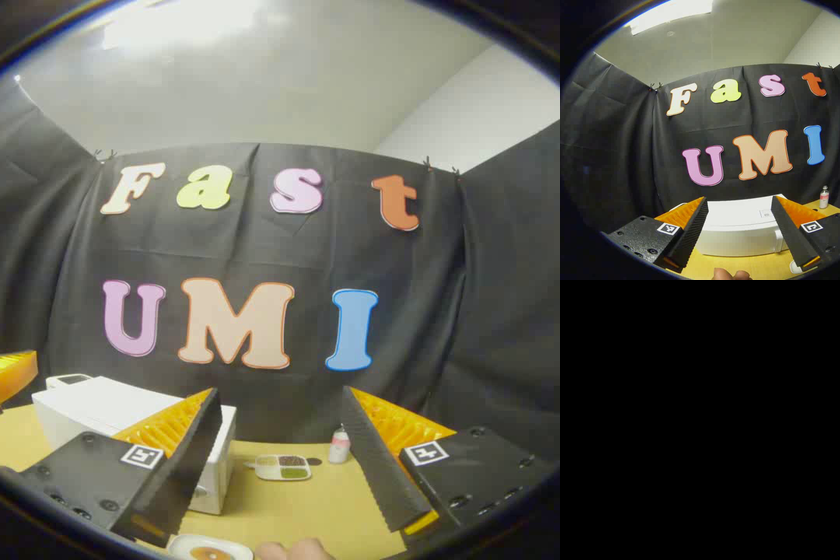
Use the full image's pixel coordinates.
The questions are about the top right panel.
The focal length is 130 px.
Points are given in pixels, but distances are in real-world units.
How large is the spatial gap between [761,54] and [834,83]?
5.657 ft

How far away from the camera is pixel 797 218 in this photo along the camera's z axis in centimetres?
6.0

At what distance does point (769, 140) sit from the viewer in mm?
650

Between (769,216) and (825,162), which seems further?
(825,162)

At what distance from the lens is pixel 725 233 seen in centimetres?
27.8

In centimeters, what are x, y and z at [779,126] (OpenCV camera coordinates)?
(48.5, -10.3, 64.9)

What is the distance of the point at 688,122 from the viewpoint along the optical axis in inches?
35.12

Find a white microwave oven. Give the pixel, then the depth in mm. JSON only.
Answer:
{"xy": [738, 233], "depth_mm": 264}

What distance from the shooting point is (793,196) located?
56.0cm

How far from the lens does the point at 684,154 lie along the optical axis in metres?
0.859

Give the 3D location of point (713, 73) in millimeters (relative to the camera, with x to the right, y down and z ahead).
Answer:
(74, -631, 917)

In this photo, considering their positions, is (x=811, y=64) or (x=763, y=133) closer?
(x=763, y=133)

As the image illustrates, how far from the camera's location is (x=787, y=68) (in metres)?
0.683

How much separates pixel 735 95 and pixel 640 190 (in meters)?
1.026

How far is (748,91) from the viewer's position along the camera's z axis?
0.769 meters

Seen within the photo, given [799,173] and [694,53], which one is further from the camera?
[694,53]

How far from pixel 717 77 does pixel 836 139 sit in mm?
1070

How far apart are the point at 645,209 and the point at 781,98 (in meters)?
1.329
